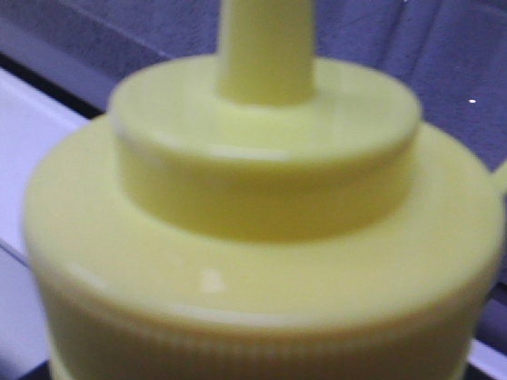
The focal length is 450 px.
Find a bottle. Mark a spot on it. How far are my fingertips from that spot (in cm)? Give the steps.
Where the fingertips would meet: pixel (262, 330), depth ~ 11.7 cm
Bottle: pixel (265, 250), depth ~ 5.7 cm
Forward = object depth - fingertip depth = 5.7 - 11.7 = -6.0 cm
Right of the fingertips ~ -0.1 cm
Down from the fingertips ~ -2.6 cm
Total distance = sqrt(forward**2 + right**2 + down**2) = sqrt((-6.0)**2 + (-0.1)**2 + (-2.6)**2) = 6.5 cm
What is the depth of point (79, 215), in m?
0.062
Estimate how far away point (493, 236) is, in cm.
8.2
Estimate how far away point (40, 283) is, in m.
0.061
